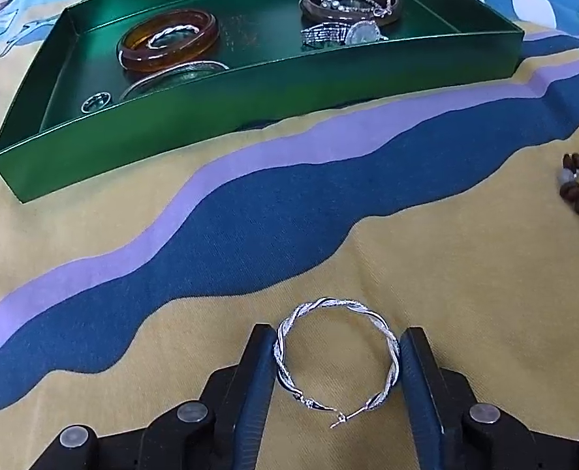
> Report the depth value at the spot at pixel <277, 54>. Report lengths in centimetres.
23.2cm
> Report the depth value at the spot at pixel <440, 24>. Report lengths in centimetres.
25.0cm
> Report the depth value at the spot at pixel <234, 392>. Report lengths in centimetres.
8.8cm
